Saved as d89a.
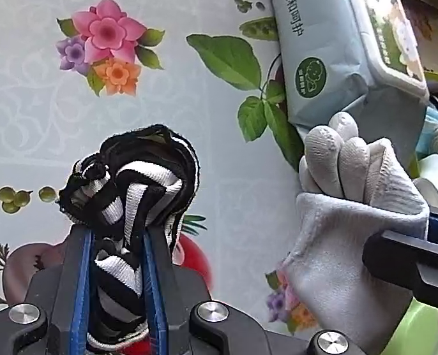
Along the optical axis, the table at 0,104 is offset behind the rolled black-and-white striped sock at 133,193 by 44 mm.
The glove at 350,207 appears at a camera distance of 137 mm.
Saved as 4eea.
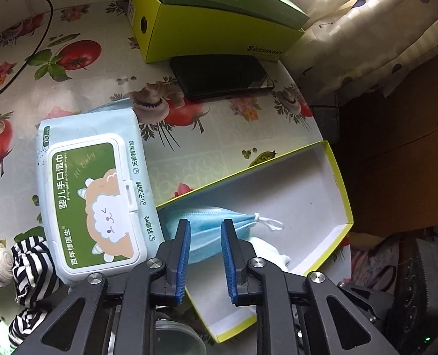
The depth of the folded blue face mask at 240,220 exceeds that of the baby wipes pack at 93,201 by 80 mm.
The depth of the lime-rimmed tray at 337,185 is 288 mm.
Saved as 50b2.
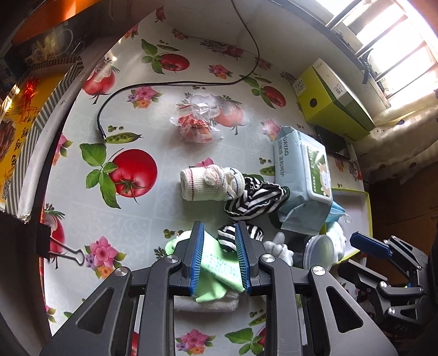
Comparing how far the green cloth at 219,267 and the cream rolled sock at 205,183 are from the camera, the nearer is the green cloth.
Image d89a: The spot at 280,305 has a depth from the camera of 223 mm.
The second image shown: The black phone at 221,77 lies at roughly 253 mm from the camera.
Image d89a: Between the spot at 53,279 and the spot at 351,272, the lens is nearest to the spot at 53,279.
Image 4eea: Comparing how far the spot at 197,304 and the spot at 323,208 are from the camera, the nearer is the spot at 197,304.
